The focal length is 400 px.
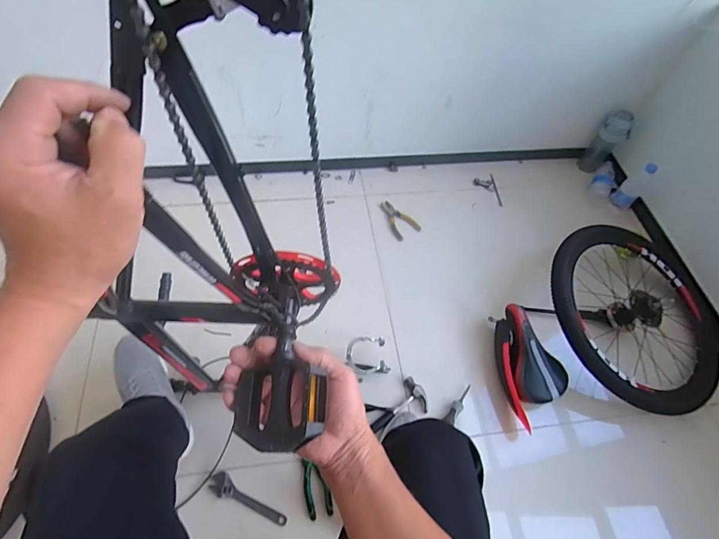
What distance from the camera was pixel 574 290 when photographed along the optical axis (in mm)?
1056

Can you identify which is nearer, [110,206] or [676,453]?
[110,206]

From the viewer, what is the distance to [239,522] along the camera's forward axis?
86.2 cm

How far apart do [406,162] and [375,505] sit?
1.231 meters

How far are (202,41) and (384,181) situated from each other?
2.190 ft

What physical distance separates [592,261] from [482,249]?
290 millimetres

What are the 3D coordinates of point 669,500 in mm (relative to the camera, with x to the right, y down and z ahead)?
(1103, 826, 1491)

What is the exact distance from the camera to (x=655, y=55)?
1.127m

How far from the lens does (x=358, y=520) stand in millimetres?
370

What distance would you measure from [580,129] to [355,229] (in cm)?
81.1

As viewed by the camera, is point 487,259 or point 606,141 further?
point 606,141

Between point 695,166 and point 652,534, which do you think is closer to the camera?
point 695,166

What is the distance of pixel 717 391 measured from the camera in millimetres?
1054

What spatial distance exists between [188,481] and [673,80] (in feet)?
5.400

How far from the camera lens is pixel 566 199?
1359 millimetres

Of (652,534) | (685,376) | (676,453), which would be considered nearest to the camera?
(685,376)

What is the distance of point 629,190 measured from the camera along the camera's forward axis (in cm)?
128.5

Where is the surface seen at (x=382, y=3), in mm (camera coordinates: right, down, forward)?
(53, -634, 966)

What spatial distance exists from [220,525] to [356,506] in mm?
650

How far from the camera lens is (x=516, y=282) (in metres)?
1.179

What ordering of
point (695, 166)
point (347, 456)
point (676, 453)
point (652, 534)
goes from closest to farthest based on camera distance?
point (347, 456) < point (695, 166) < point (676, 453) < point (652, 534)

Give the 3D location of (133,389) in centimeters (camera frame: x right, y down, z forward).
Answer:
(-46.9, 24.7, 81.4)

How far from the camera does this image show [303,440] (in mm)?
361
